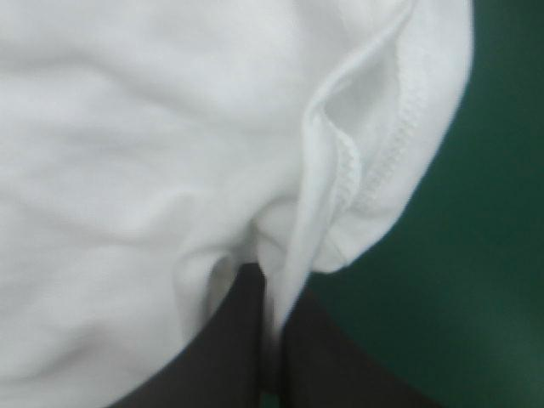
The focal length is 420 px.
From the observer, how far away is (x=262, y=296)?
0.320 feet

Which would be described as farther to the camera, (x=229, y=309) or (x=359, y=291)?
(x=359, y=291)

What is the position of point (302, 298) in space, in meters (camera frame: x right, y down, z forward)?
(0.007, 0.026, 0.094)

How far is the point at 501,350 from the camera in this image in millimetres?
163

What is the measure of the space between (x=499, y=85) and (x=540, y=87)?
1.4 cm

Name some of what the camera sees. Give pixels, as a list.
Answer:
- stitched hem [376,171]

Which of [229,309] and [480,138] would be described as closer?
[229,309]

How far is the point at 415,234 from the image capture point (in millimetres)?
144

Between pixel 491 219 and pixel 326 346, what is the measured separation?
97mm

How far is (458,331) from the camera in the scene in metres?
0.158

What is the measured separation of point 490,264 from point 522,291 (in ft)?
0.062

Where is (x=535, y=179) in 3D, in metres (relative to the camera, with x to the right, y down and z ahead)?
(0.089, -0.001, 0.143)

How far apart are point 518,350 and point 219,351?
5.61 inches

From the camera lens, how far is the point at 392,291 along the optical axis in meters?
0.149

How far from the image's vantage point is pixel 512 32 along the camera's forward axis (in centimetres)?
12.7

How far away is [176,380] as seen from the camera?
6.5cm

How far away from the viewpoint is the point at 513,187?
0.468 feet

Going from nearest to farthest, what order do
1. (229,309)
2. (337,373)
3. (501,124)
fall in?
(337,373) < (229,309) < (501,124)
